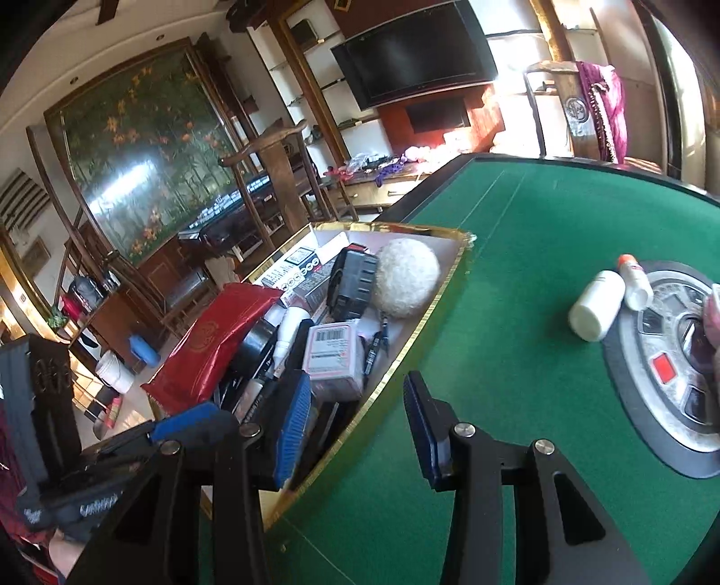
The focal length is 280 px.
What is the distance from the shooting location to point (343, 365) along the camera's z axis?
177 millimetres

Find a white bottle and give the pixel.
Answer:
[596,311]

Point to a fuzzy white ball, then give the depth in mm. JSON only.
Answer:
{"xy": [407, 279], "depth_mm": 216}

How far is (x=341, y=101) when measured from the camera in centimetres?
212.2

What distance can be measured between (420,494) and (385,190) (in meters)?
2.322

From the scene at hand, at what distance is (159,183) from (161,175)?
3.68 inches

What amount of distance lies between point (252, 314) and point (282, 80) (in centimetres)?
307.7

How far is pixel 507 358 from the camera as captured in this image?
0.187m

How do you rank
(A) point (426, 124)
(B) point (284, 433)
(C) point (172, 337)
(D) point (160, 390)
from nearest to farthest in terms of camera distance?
(B) point (284, 433), (D) point (160, 390), (A) point (426, 124), (C) point (172, 337)

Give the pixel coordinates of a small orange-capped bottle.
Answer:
(635, 281)

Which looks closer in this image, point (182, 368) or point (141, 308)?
point (182, 368)

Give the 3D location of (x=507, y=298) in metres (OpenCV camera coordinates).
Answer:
(0.139, -0.007, 0.228)

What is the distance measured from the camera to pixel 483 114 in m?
1.557

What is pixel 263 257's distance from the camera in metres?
1.262

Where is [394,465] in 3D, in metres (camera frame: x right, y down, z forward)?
(0.026, 0.106, 0.163)

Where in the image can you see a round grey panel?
[666, 369]

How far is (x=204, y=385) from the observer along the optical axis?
0.210 m

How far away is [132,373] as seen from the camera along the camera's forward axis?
2.007m

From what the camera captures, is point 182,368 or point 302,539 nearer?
point 302,539

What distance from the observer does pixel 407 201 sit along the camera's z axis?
1.521 ft

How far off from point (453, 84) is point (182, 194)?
8.825 ft
